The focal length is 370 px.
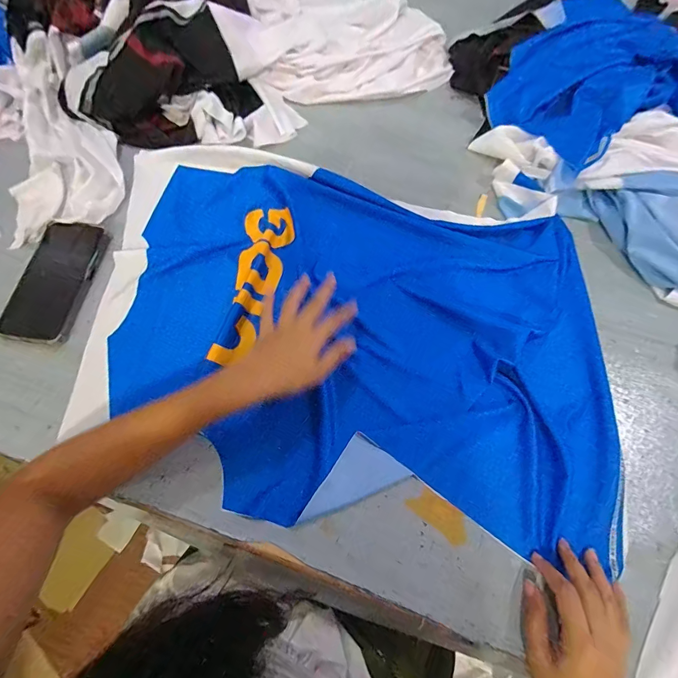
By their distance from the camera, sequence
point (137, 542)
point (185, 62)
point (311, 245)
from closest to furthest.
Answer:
point (311, 245)
point (185, 62)
point (137, 542)

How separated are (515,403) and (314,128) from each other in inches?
20.13

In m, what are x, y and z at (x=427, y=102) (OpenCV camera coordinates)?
(0.148, -0.387, 0.645)

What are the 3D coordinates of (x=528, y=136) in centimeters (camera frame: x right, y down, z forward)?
(27.0, -28.5, 54.9)

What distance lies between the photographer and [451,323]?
457 mm

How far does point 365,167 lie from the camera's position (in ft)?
1.902

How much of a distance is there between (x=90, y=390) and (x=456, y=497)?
0.425 meters

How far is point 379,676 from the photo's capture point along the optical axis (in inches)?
15.16

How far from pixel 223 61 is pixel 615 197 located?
605 millimetres

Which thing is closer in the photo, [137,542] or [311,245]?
[311,245]

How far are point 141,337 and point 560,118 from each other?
2.139ft

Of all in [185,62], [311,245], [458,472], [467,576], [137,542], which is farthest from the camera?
[137,542]

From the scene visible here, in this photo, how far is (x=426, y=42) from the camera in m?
0.663

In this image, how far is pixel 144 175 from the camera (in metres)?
0.553

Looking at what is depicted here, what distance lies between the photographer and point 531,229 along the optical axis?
1.683 ft

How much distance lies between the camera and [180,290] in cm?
47.2

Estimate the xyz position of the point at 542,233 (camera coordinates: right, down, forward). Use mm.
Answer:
(275, -139, 509)

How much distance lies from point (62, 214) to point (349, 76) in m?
0.483

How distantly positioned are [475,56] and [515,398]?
56.8 cm

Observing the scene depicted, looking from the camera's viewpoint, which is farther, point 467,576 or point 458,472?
point 458,472

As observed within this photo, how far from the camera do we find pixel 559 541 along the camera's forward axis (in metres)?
0.353

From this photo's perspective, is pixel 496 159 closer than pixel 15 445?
No

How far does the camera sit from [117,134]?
0.576 meters
